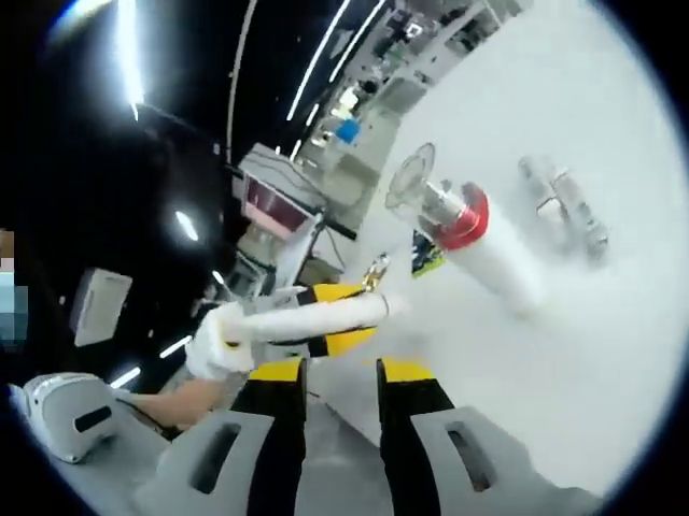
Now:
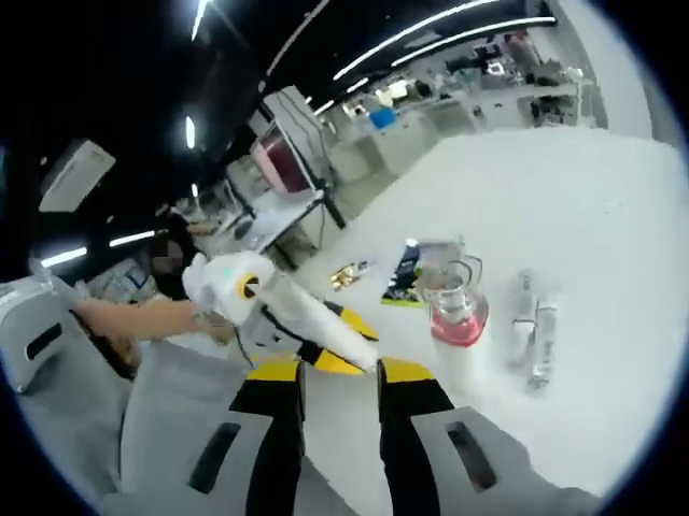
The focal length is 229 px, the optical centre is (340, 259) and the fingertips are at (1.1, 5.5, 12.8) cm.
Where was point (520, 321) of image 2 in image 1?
[542, 205]
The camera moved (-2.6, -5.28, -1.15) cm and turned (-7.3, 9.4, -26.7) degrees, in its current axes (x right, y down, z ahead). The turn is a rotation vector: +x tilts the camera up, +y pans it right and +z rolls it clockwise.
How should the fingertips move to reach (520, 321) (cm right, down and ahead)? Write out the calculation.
Match in image 1: (542, 205)
Lens distortion: too large to triangulate
Estimated depth ~ 18.7 cm
Right of the camera ~ 19.8 cm
Down from the camera ~ 6.9 cm
Offset = (right, down, depth) - fingertips = (19.8, 6.9, 18.7) - (1.1, 5.5, 12.8) = (18.7, 1.4, 5.9) cm
Between the fingers? no
